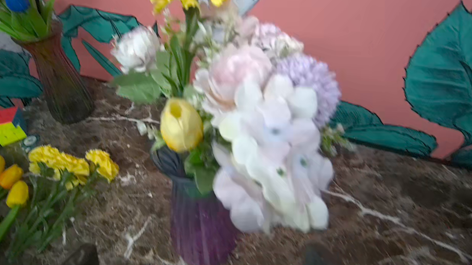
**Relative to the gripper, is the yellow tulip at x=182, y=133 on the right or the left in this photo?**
left

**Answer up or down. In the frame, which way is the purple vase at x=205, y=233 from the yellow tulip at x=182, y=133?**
down

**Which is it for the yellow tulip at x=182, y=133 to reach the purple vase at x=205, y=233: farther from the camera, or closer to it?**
farther

